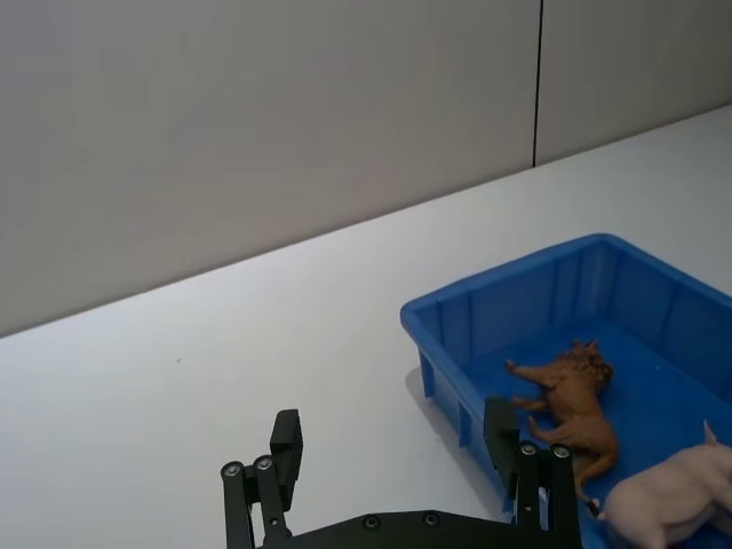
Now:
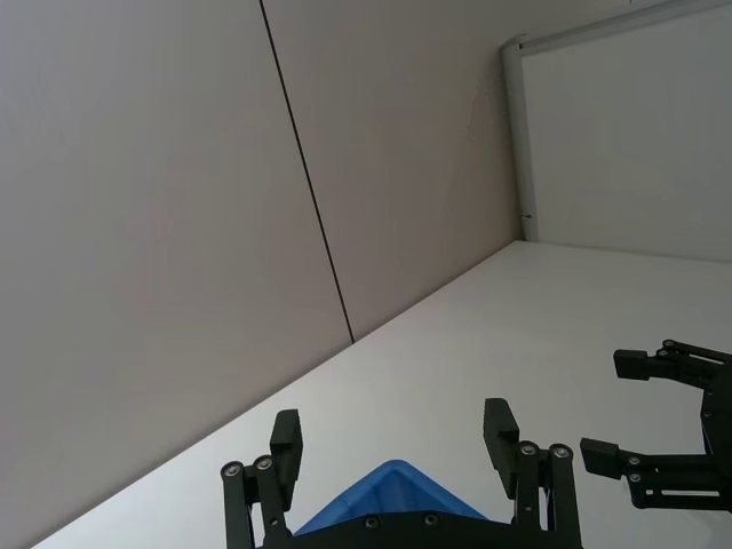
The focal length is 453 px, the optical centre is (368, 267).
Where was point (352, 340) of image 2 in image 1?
[533, 163]
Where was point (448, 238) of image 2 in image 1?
[667, 78]
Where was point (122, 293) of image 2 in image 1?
[349, 49]
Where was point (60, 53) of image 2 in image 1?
out of view
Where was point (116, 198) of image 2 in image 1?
out of view
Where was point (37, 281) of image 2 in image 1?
[285, 16]
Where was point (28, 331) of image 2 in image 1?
[272, 63]
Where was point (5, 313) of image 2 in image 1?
[258, 41]
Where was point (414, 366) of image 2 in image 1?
[602, 194]
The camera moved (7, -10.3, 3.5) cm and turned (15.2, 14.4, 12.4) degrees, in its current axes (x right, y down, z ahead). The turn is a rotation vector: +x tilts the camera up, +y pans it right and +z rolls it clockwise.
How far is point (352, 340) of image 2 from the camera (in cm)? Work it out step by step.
Match in image 1: (533, 163)
Lens distortion: small
With the camera's turn undone = (533, 163) rotated by (-15.2, -14.4, -12.4) degrees = (399, 268)
Disparity in y = 268 - 340 = -72 px
Pixels from centre = 268 - 267 = 1 px
Depth = (focal length * move down - pixels from centre * move ahead) / disparity = (453 * (-10.3) - 1 * 3.5) / (-72) = (-4665.9 - 3.5) / (-72) = -4669.4 / (-72) = 64.9 cm
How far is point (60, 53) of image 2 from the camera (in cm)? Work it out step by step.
Match in image 1: out of view, so can't triangulate
Depth by eye ≈ 38.9 cm
